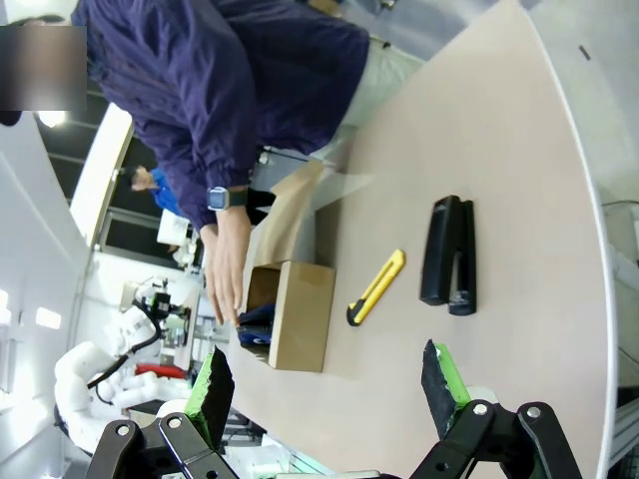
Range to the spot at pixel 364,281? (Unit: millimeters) 532 mm
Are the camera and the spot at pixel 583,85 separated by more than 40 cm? yes
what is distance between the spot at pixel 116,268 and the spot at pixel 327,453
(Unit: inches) 244.0 in
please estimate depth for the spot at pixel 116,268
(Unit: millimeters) 5601 mm
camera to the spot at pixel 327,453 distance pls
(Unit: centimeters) 51.2 cm
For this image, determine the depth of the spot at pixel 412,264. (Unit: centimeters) 44.1 cm
